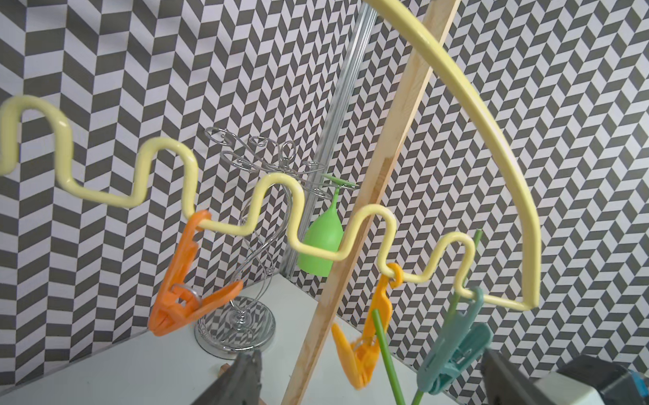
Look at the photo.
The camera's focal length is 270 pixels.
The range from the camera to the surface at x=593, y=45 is 44 cm.
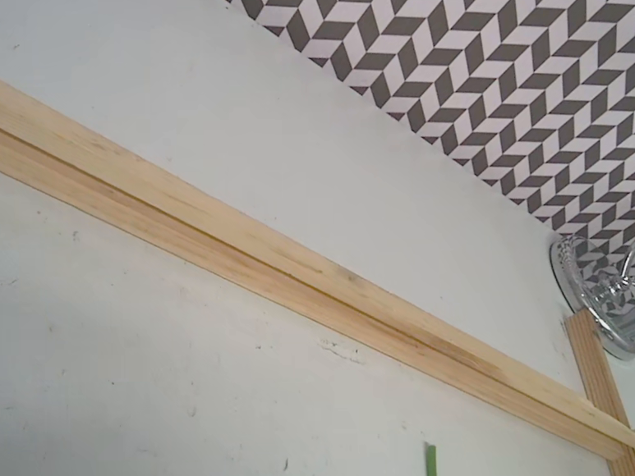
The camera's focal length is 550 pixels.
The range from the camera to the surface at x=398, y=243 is 45 cm.
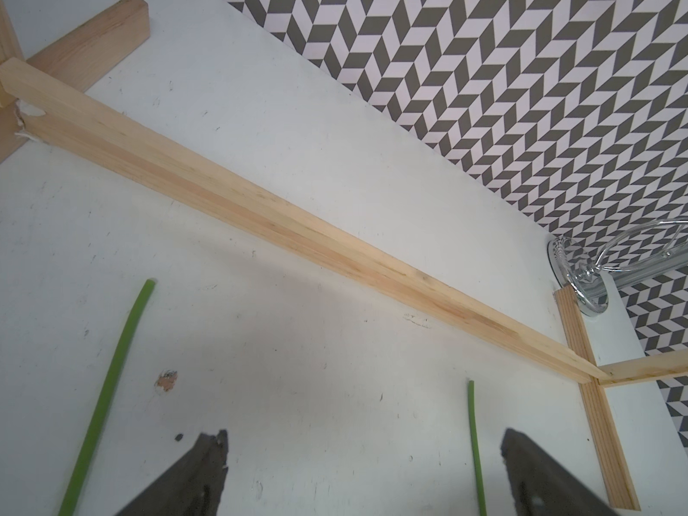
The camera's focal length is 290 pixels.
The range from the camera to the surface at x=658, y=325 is 59 cm.
